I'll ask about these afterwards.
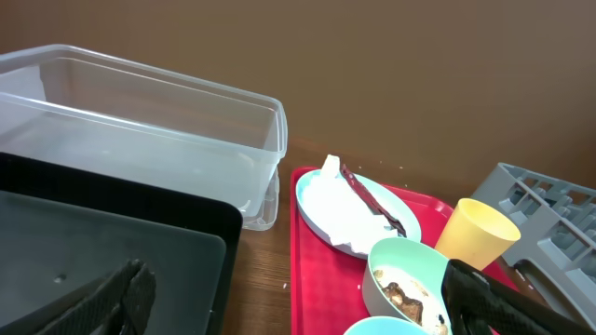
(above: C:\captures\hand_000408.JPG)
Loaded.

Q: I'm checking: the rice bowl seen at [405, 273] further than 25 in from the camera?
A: Nope.
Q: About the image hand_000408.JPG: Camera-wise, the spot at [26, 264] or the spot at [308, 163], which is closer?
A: The spot at [26, 264].
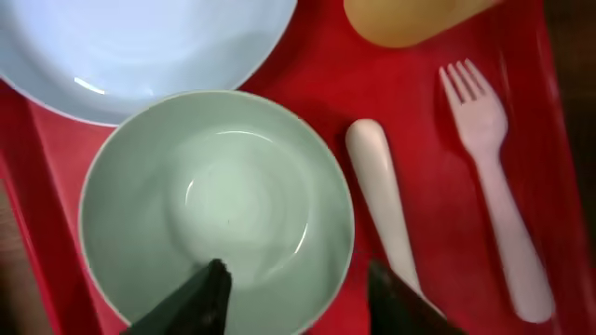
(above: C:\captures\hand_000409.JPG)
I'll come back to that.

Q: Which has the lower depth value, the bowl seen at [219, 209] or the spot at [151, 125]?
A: The spot at [151, 125].
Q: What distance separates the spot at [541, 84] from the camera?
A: 6.2 in.
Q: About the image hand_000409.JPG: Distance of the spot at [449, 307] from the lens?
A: 7.1 in.
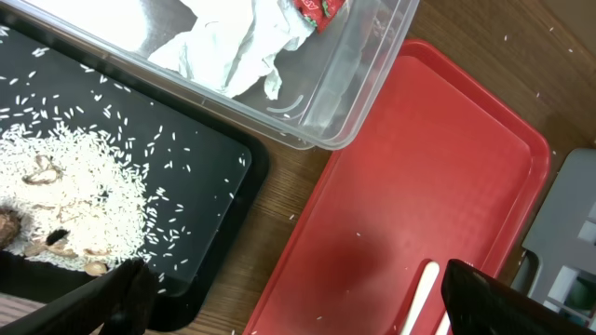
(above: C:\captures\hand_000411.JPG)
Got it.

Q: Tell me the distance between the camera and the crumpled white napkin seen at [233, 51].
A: 9.7 in.
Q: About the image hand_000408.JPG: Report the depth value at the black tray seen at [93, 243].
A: 10.9 in.
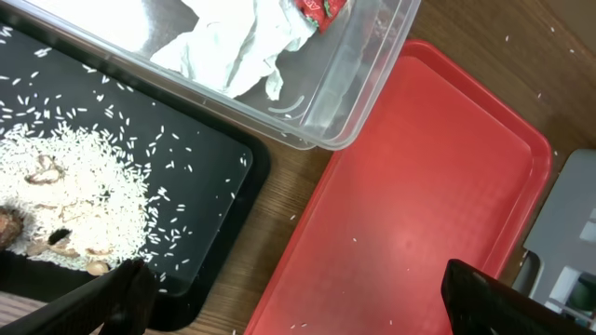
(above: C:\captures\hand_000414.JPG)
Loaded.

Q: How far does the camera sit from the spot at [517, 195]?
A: 16.2 in.
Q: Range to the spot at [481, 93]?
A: 13.9 in.
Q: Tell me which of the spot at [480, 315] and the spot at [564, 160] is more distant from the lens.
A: The spot at [564, 160].
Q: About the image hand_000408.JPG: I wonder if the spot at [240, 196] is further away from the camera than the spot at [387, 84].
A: Nope.
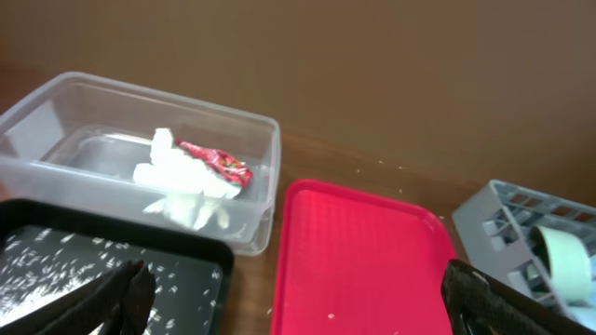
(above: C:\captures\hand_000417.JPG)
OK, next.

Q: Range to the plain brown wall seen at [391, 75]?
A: 21.8 in.
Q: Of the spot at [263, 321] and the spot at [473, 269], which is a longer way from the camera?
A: The spot at [263, 321].
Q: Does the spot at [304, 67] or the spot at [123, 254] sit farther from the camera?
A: The spot at [304, 67].
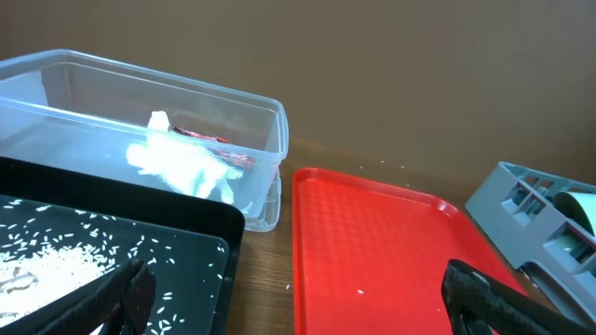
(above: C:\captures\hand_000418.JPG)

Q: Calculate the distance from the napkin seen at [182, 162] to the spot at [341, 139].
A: 15.3 in.
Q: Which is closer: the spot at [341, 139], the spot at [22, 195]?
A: The spot at [22, 195].
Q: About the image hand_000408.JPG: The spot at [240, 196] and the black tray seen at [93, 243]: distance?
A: 5.8 in.
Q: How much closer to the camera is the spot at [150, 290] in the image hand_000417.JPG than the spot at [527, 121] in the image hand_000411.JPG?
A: 12.1 in.
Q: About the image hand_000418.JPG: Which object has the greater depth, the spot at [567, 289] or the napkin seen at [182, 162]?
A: The spot at [567, 289].
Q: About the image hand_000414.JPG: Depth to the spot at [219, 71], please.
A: 9.7 in.
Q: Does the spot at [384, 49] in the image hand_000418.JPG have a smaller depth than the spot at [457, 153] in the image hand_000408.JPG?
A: Yep.
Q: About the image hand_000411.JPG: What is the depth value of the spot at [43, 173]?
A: 9.5 in.
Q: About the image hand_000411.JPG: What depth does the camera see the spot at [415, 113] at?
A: 13.5 in.
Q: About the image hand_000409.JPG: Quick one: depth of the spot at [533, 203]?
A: 6.8 in.
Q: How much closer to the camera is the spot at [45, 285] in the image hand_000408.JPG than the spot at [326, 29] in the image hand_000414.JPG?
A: 2.4 in.
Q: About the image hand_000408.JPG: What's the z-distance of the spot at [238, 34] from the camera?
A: 20.8 in.
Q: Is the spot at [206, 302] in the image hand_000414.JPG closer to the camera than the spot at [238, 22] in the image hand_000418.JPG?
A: Yep.
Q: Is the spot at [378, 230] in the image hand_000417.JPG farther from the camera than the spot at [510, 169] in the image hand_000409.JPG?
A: Yep.
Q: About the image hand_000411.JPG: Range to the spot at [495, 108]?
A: 14.5 in.
